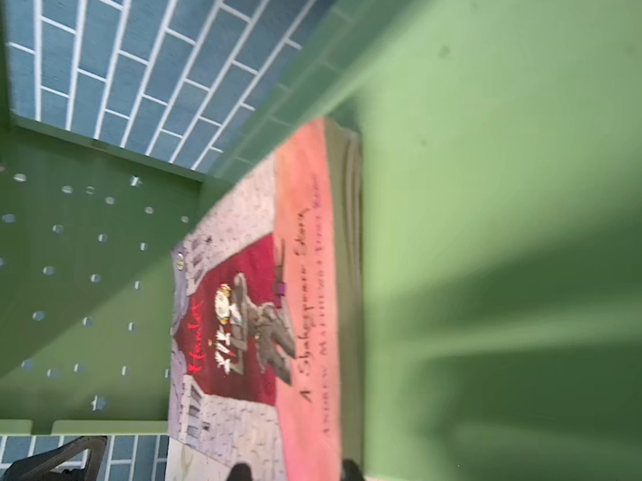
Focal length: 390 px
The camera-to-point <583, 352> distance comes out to 8 centimetres.
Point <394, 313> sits 13 centimetres from the camera.
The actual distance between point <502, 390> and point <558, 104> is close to 6 centimetres.
